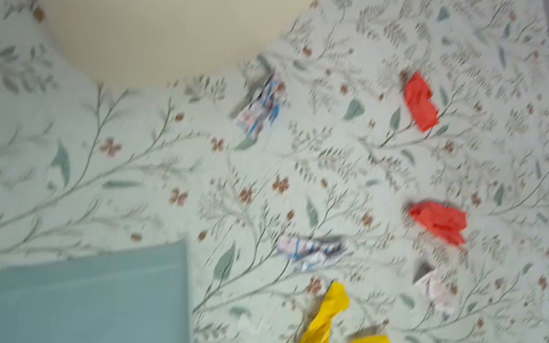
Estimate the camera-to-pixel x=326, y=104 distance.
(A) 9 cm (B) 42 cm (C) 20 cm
(B)
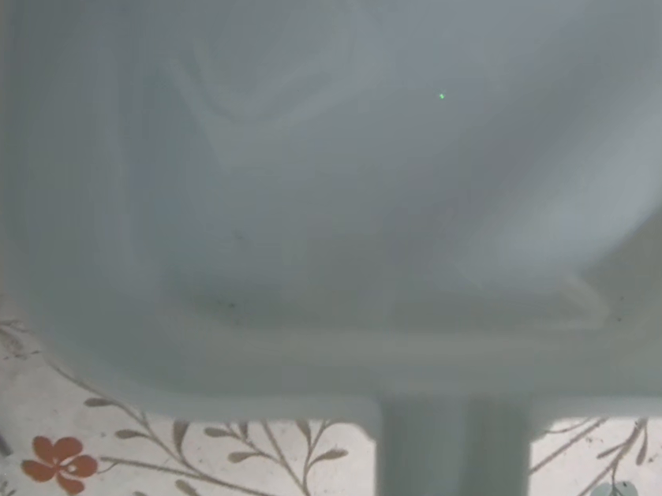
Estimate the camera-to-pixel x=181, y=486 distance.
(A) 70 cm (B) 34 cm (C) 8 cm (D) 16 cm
(D)
